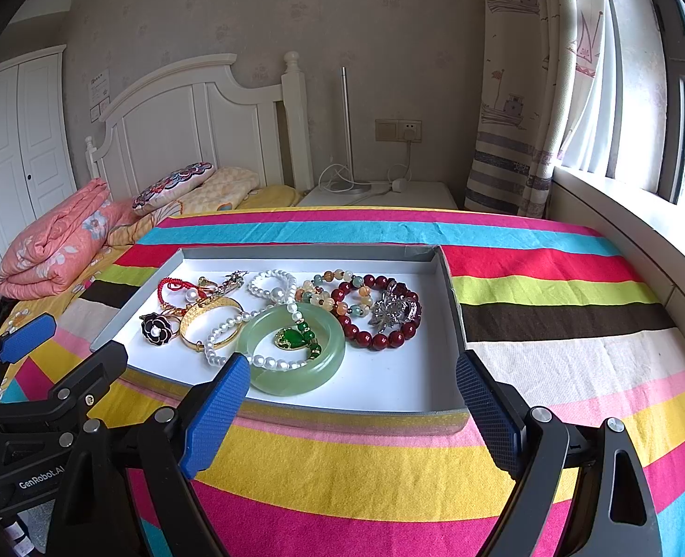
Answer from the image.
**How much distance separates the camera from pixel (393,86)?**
~87.7 centimetres

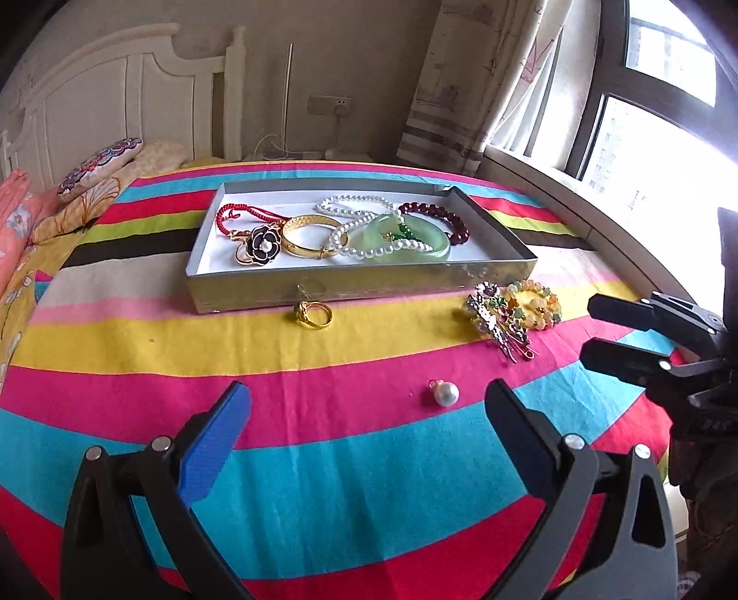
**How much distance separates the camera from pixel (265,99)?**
~83.2 centimetres

